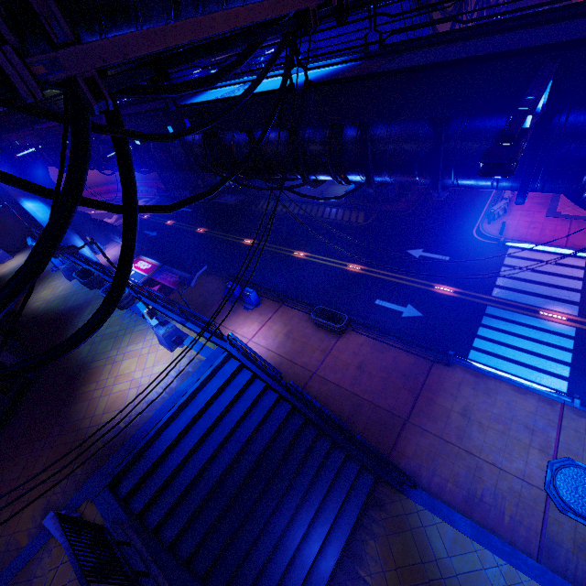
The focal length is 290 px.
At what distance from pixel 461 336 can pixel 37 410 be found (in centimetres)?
2055

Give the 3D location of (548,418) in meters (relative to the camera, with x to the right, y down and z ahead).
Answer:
(10.37, 5.10, 11.88)

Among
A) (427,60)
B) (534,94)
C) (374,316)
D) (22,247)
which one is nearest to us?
(534,94)

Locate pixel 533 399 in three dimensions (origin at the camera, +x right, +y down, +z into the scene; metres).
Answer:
(10.26, 4.55, 12.51)

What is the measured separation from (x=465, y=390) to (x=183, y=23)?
15.6m

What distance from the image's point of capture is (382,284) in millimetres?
19844

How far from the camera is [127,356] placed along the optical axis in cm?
1399

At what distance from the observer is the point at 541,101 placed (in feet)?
11.1

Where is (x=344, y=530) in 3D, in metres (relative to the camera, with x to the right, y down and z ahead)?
(1.88, 8.64, 10.65)

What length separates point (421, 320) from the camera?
17.0 meters

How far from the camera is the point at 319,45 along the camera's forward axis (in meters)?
19.7

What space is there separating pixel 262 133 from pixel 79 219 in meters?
35.0

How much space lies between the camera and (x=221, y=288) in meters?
23.4

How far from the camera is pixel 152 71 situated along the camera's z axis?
470 cm

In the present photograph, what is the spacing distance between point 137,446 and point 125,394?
8.77ft

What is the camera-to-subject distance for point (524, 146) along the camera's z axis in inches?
103

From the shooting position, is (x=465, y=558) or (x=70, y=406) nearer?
(x=465, y=558)

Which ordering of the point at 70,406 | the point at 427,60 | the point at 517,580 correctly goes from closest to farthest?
the point at 427,60
the point at 517,580
the point at 70,406

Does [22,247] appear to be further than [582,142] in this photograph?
Yes

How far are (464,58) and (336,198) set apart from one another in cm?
568

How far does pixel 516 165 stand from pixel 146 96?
4.51 metres

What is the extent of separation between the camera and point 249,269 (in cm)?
2475

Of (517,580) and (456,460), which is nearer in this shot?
(517,580)
